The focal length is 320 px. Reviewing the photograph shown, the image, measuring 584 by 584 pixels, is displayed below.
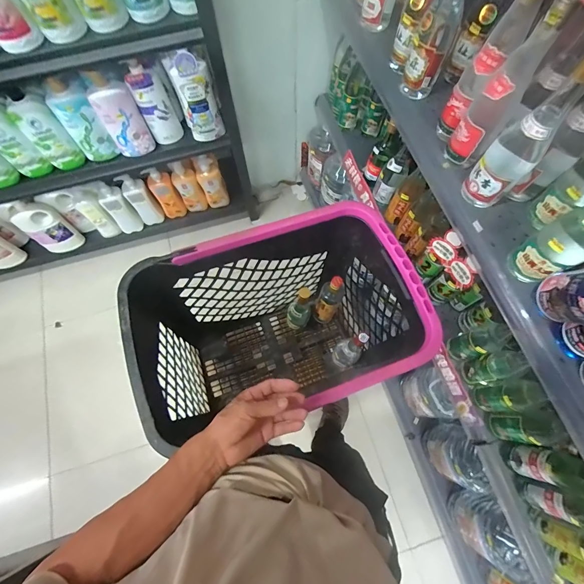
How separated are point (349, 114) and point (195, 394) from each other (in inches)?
37.57

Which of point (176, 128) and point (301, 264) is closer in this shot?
point (301, 264)

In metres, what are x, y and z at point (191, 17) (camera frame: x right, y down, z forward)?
(-0.234, -0.638, 0.735)

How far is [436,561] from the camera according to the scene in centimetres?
94.4

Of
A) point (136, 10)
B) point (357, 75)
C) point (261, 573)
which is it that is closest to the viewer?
point (261, 573)

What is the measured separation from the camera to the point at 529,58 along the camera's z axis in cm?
43.7

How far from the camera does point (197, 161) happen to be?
120.4 cm

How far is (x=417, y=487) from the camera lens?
1.053m

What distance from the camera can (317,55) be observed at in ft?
3.408

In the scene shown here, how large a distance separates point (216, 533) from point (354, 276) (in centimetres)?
67.3

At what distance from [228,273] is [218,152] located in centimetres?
64.5

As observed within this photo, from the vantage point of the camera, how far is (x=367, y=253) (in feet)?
2.488

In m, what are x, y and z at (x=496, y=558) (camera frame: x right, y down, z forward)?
(0.538, 0.701, 0.832)

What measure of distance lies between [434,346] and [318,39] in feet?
3.290

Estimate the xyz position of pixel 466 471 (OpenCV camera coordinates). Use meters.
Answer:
(0.526, 0.541, 0.955)

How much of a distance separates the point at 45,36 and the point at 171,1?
0.287 m

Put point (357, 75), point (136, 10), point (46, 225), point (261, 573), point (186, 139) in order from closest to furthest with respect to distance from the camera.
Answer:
1. point (261, 573)
2. point (136, 10)
3. point (357, 75)
4. point (186, 139)
5. point (46, 225)

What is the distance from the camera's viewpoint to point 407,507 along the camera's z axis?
1.053m

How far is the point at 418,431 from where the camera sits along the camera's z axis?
1.081 metres

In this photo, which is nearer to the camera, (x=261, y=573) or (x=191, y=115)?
(x=261, y=573)

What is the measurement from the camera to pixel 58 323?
1.415 m

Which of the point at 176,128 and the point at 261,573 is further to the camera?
the point at 176,128

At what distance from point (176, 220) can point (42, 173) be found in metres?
0.509
